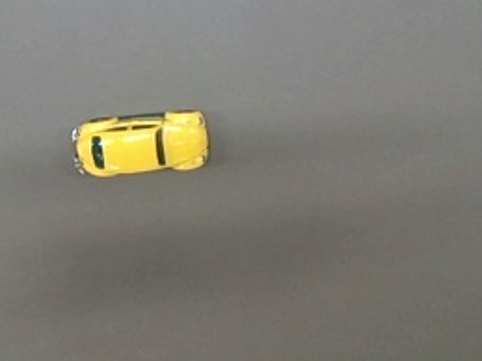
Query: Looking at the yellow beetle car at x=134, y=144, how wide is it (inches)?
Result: Approximately 1.8in.
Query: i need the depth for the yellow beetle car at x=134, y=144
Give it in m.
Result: Approximately 0.568m.
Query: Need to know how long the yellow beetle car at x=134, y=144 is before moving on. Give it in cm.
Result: Approximately 10.5cm.
